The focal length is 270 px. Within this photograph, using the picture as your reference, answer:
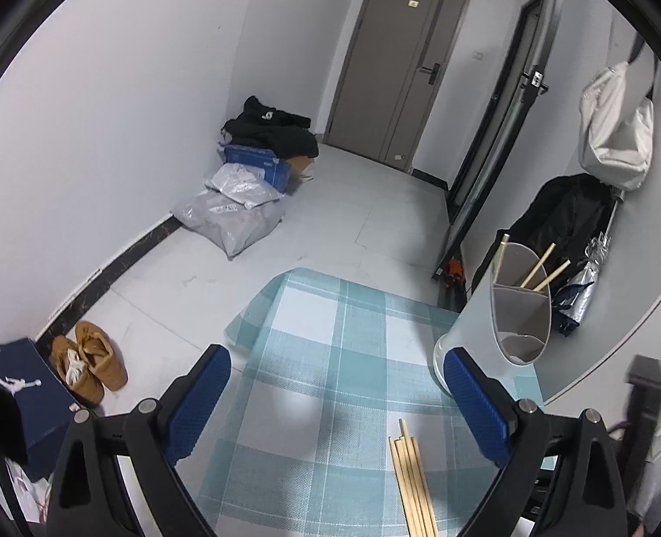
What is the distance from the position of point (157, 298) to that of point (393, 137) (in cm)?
223.7

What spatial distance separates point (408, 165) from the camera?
2.30m

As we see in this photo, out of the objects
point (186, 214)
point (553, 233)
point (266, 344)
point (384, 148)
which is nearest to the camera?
point (266, 344)

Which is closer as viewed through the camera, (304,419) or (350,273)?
(304,419)

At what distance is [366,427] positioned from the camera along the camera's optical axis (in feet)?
0.79

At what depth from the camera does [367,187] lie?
1.79 m

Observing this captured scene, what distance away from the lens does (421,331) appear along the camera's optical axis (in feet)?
1.19

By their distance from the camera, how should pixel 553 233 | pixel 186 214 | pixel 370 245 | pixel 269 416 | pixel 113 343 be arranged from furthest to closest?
pixel 370 245
pixel 186 214
pixel 113 343
pixel 553 233
pixel 269 416

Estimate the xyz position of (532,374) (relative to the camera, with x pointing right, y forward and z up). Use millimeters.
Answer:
(340, 332, -175)

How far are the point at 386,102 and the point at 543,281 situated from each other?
230.6 cm

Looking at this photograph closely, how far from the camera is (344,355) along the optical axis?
303 mm

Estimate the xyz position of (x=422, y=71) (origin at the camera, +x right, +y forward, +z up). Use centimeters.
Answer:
(76.1, 173.2, 166.9)

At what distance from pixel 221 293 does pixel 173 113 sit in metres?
0.68

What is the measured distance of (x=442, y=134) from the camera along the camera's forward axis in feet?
6.59

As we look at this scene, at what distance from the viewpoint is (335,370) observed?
0.28 metres

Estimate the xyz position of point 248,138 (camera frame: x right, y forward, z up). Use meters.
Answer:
(-0.354, 1.031, 0.561)

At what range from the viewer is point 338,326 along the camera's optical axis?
333mm

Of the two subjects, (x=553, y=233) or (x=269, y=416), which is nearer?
(x=269, y=416)

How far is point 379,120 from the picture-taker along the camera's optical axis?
2137 millimetres

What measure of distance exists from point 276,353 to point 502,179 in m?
1.19

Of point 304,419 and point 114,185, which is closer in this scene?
point 304,419

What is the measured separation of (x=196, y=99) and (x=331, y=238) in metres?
0.85

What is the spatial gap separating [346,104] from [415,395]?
2472 millimetres
